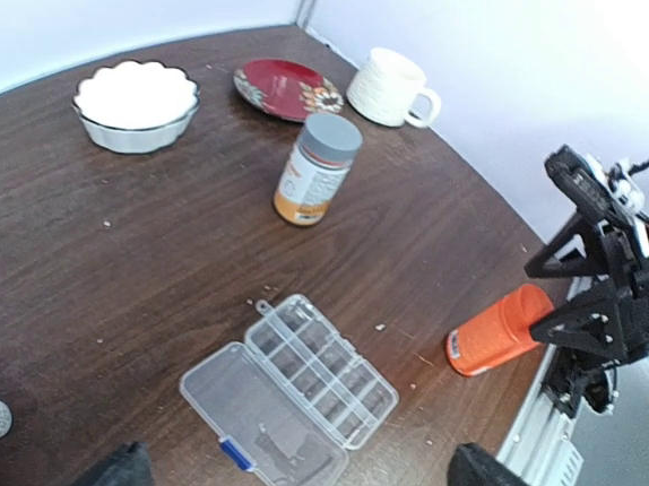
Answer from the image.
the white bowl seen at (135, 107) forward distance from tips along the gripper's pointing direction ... 37 centimetres
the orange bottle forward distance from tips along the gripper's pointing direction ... 19 centimetres
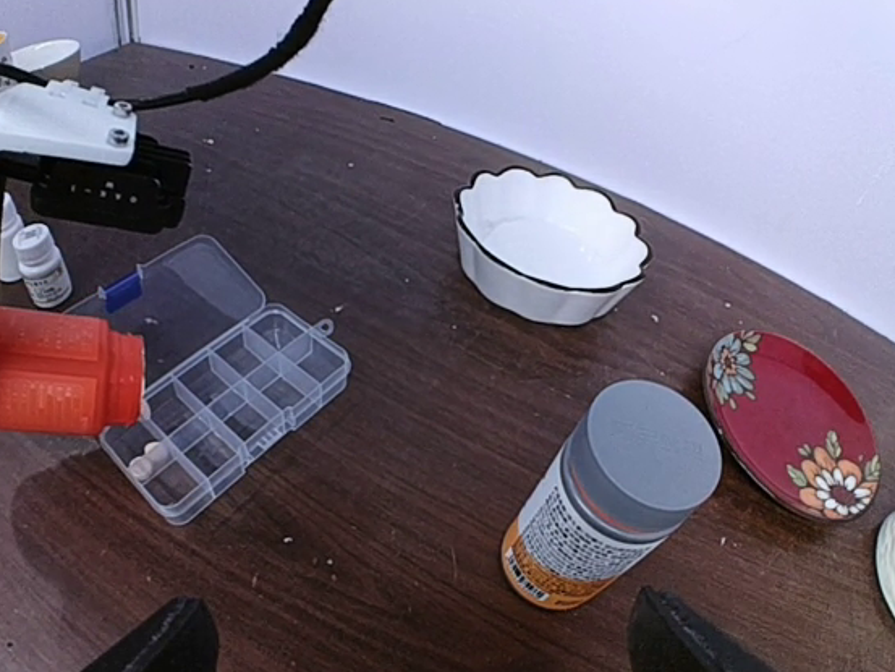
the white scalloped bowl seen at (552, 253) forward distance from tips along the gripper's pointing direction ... 33 centimetres
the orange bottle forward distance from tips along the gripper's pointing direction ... 10 centimetres
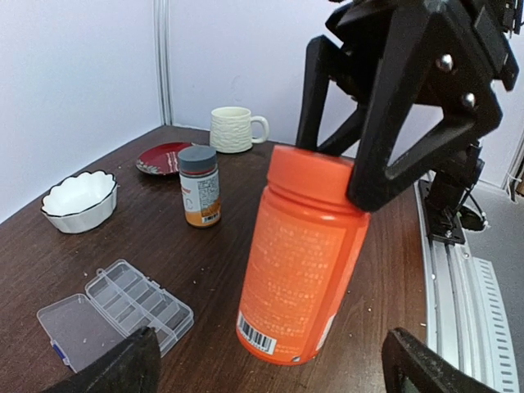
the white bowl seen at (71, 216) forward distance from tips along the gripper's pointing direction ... 23 centimetres
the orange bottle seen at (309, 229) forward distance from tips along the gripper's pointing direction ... 3 centimetres
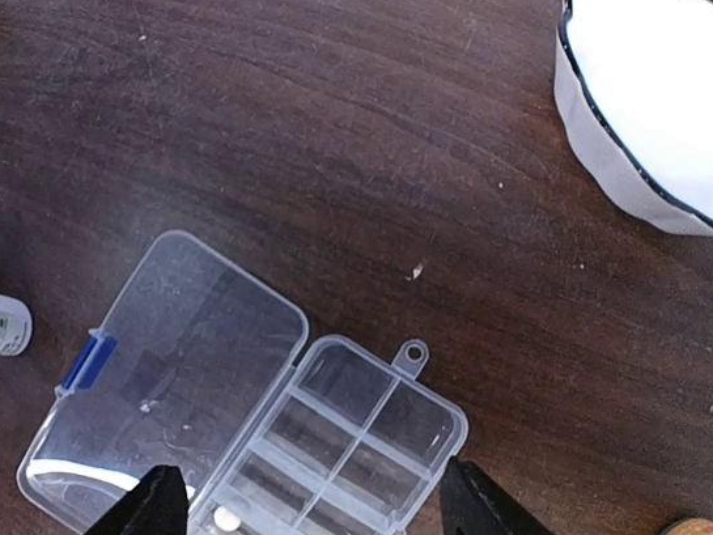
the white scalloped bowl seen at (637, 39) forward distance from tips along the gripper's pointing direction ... 13 centimetres
